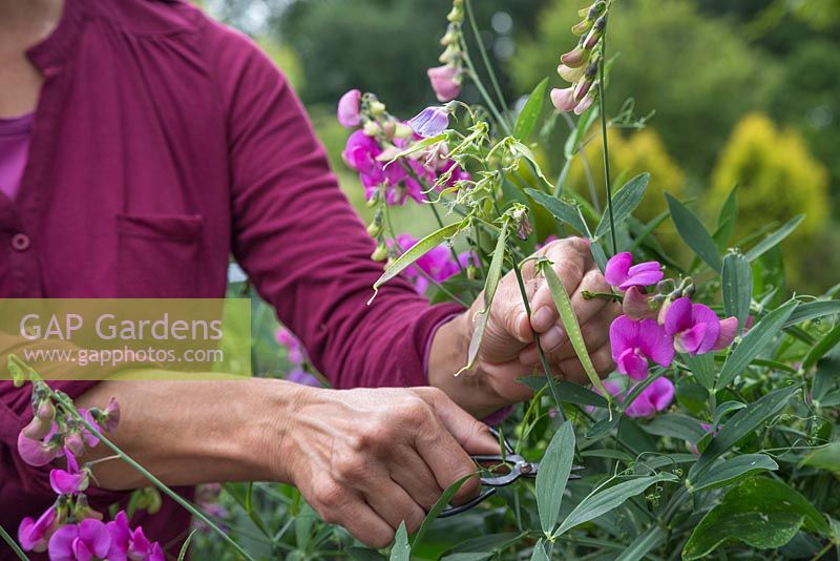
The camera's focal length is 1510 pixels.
<question>Camera-to-green stem at (604,139) range? I need it in m. Answer in JSON.</question>
<answer>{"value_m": 1.23}</answer>
